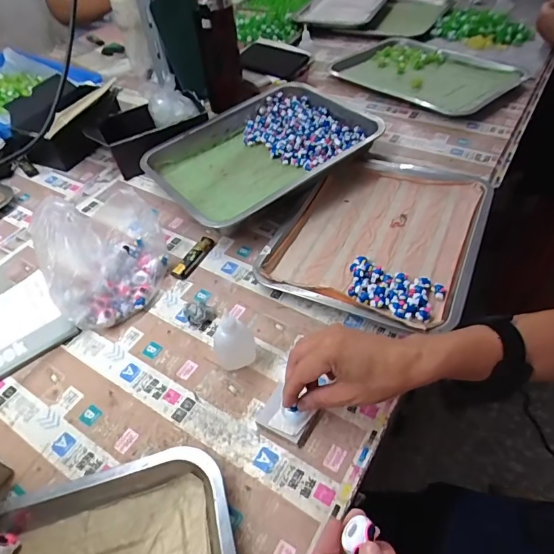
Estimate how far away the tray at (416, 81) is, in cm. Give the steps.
Endpoints: (330, 70), (527, 79)
Actual size ≈ 38.9 cm
Size in the image = √((527 - 330)² + (79 - 70)²) = 197 px
Focal length ≈ 420 px
Distance = focal length × actual size / size in the image = 420 × 38.9 / 197 = 82.9 cm
